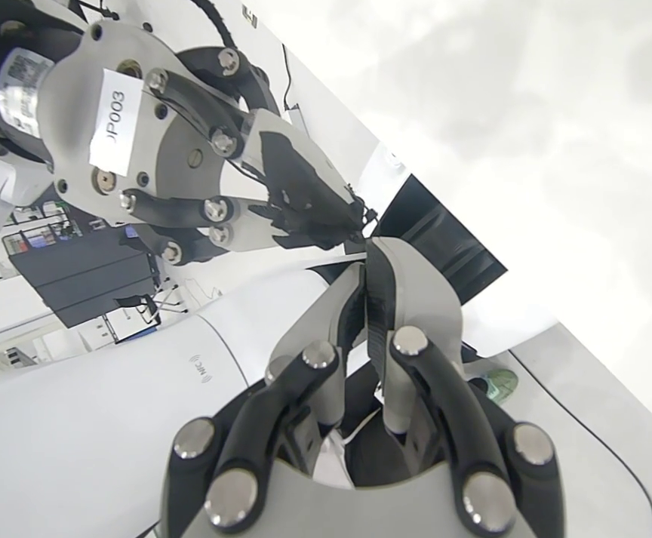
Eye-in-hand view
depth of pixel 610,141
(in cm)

Roughly 22.5 centimeters from the viewpoint.

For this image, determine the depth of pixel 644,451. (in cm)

It's roughly 90.7 centimeters from the lens.

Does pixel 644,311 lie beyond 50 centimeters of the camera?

nope

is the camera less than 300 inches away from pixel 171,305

yep

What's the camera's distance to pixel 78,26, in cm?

The camera is 14.9 centimeters from pixel 78,26.

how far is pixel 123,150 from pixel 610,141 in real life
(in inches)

It comes to 12.0 inches.

